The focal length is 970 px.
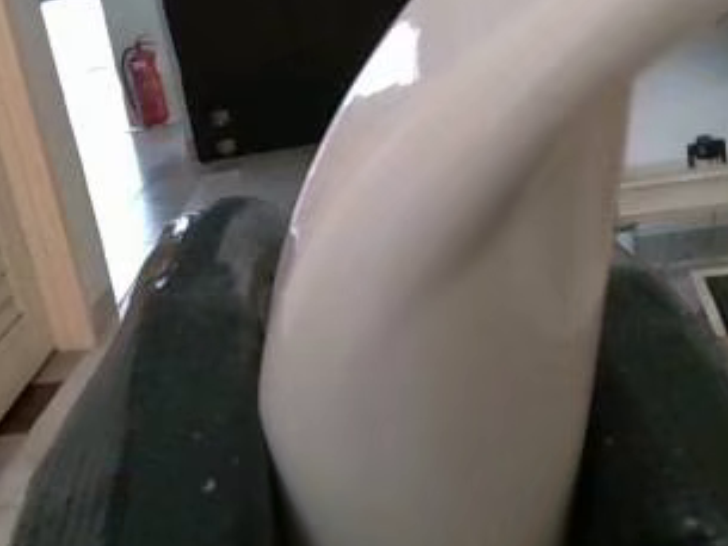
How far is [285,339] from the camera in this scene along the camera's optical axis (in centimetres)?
5.9

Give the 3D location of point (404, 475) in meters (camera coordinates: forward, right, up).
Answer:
(0.058, 0.002, -0.012)

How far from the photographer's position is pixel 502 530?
0.06 metres

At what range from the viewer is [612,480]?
0.06 meters

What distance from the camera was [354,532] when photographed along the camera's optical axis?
2.38 inches

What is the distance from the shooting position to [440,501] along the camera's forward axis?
5.9cm

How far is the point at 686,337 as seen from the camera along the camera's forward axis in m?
0.07

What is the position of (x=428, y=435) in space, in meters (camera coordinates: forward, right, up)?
(0.057, 0.004, -0.009)

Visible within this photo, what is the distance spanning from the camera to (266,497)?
0.06 meters

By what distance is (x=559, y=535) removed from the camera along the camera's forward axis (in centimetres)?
6.5

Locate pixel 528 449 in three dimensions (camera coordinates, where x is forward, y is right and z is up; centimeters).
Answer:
(6.0, 1.0, -1.1)

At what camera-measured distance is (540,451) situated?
6.1cm
